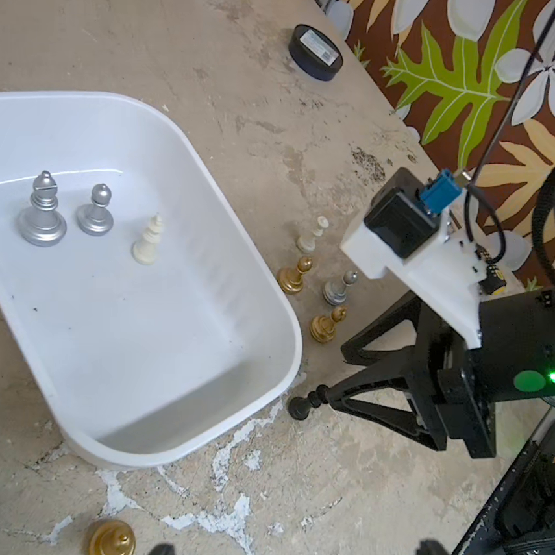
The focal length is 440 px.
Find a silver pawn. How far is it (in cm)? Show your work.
Pixel: (93, 215)
Endpoints: (92, 189), (96, 235)
Span in pixels = sqrt((96 - 92)^2 + (235 - 189)^2) = 46 px
Actual span: about 3.5 cm
Distance = focal length * actual span / span in pixels = 440 * 3.5 / 46 = 33.5 cm
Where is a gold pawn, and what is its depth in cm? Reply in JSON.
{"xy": [322, 331], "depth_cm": 39.8}
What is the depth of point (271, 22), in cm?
63.7
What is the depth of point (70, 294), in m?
0.305
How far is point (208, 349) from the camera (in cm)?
34.1
